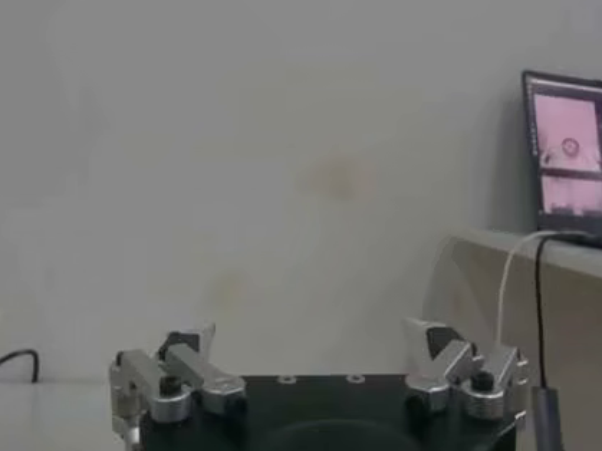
Measured from the camera, the plain pale wall at (229, 122) is 71 cm away.
From the viewpoint of this photo, the white table at (42, 430) is 54 cm away.
The range from the camera to pixel (328, 158) is 76 cm.
The z-distance from the camera to pixel (395, 137) is 78 cm.
From the lens, pixel (227, 354) is about 73 cm away.
